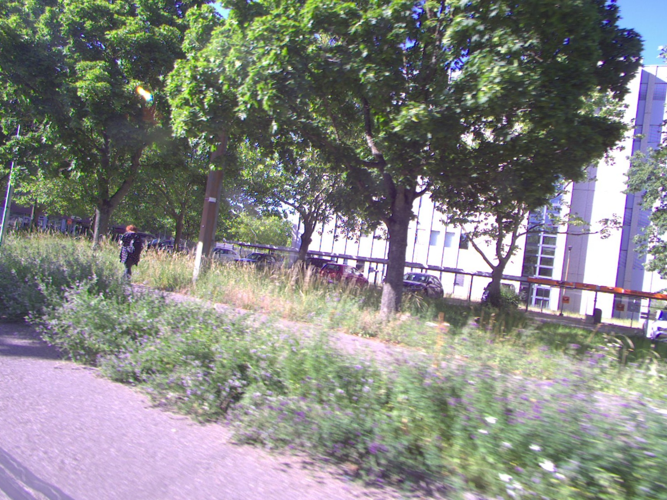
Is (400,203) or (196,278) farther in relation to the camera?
(196,278)

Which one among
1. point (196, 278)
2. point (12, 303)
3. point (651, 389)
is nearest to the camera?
point (12, 303)

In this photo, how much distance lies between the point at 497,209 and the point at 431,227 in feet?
135

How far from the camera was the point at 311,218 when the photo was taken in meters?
25.6

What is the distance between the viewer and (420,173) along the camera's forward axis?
875cm

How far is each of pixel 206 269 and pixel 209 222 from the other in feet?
4.48

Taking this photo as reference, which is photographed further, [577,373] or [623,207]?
[623,207]

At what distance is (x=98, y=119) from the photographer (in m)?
10.8

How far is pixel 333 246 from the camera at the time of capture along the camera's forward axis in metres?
55.2

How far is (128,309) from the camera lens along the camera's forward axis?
549 centimetres

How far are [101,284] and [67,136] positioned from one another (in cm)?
936

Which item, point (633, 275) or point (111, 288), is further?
point (633, 275)

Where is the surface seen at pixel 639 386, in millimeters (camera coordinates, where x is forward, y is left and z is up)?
(5984, -4527, -1942)

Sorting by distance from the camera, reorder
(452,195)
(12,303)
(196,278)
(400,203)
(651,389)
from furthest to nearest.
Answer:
(452,195) > (196,278) > (400,203) > (651,389) > (12,303)

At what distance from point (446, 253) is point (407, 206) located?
42.6 metres

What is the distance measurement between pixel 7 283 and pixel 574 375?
8826mm

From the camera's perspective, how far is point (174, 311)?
18.4 feet

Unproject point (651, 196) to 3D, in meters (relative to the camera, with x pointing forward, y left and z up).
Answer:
(28.76, -22.37, 3.63)

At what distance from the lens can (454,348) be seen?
7249 millimetres

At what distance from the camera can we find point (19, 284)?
6003 mm

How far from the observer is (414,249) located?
2029 inches

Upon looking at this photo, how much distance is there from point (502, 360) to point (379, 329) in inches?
93.6

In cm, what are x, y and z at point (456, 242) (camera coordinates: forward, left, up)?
(4986, -1492, 84)
